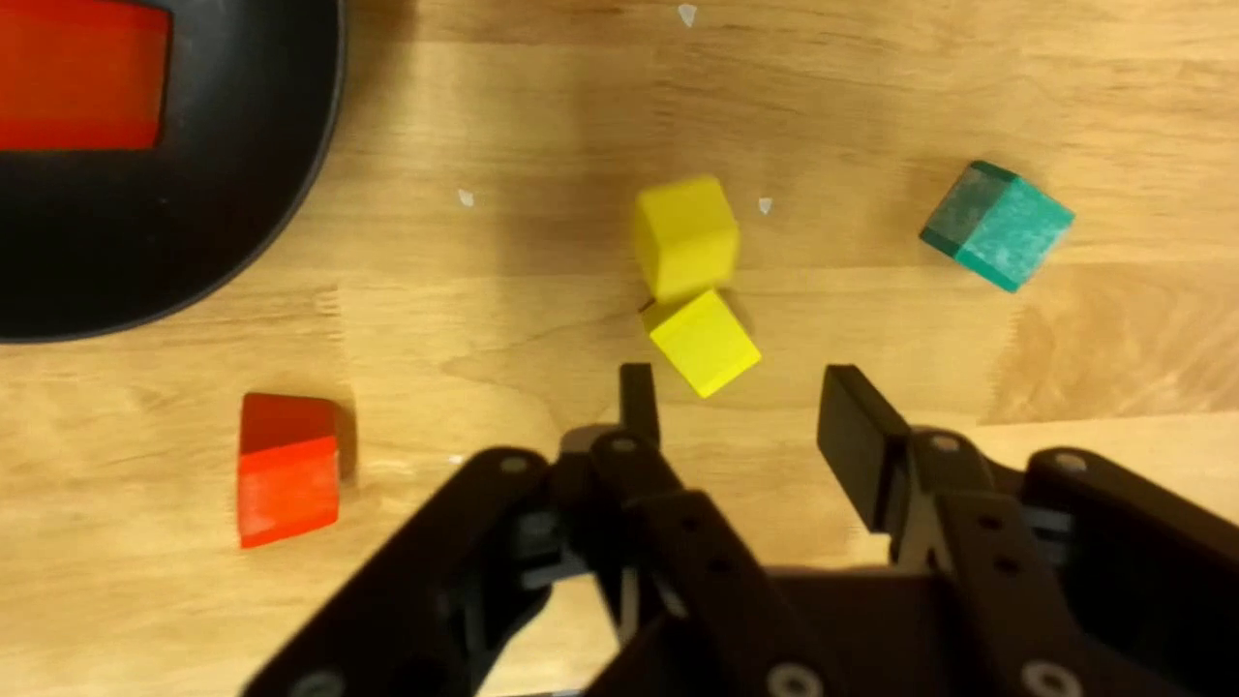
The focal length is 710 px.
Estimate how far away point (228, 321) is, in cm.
24.8
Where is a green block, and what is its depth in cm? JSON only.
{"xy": [1007, 230], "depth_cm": 25.0}
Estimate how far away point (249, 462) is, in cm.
23.1
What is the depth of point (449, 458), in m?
0.288
